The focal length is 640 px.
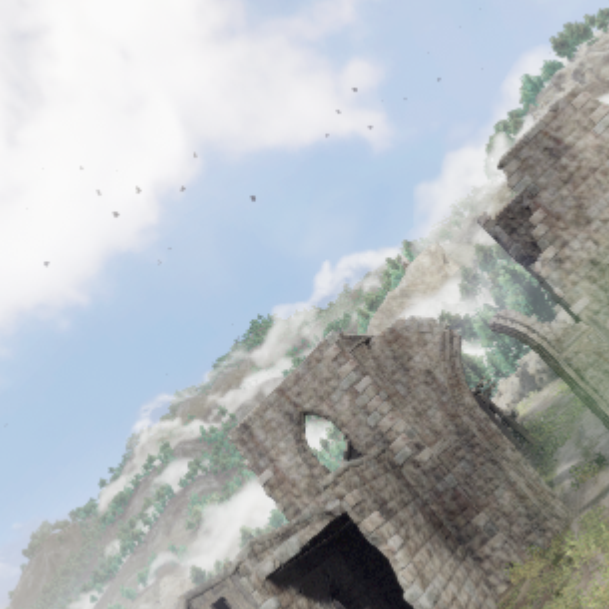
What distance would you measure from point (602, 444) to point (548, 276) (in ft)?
27.7

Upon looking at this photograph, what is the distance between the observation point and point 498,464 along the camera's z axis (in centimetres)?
2209

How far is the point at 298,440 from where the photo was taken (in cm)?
2498

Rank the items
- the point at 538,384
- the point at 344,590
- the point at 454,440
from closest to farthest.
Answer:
the point at 344,590, the point at 454,440, the point at 538,384

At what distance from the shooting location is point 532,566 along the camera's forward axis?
20.5 meters

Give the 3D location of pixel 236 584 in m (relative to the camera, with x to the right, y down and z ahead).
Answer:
(-2.60, 11.69, 28.51)

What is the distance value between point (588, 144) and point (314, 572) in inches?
680

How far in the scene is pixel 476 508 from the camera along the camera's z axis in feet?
71.9

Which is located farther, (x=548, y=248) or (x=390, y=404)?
(x=390, y=404)

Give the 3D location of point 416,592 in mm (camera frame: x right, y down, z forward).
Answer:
(3154, 7778, 17647)

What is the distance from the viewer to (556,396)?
46999 millimetres

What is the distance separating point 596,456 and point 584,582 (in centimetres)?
962

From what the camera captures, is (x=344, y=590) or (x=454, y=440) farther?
(x=454, y=440)

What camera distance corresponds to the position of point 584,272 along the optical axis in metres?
21.3

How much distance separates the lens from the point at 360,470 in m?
20.7

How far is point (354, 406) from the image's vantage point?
24.1 m

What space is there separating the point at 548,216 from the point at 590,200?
1.56m

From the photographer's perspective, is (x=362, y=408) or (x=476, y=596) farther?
(x=362, y=408)

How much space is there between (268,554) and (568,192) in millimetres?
15636

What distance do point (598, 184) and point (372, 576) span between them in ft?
52.7

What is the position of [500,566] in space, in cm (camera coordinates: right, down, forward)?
(671, 879, 2141)

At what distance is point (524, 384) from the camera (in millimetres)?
77371

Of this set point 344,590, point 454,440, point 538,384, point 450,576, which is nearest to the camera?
point 450,576
